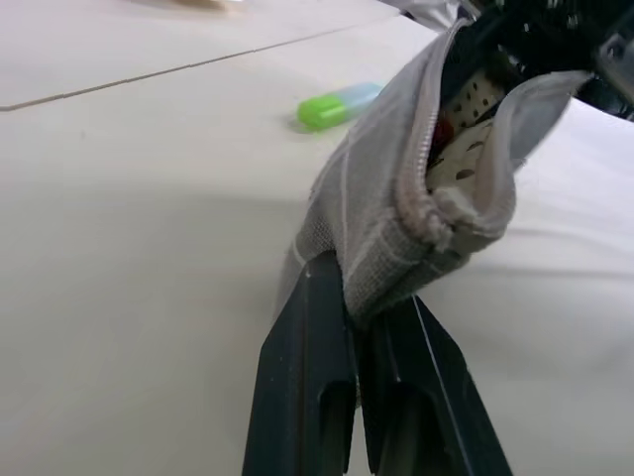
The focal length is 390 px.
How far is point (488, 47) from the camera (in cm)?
12.1
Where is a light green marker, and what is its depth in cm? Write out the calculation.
Pixel: (337, 104)
Endpoints: (335, 91), (344, 122)
Size in pixels = √((344 − 335)² + (122 − 91)²) = 32 px
True size ≈ 2.6 cm
Distance from the camera = focal length × true size ÷ size in pixels = 390 × 2.6 ÷ 32 = 31.7 cm
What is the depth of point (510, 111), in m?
0.090
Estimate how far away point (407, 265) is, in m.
0.061
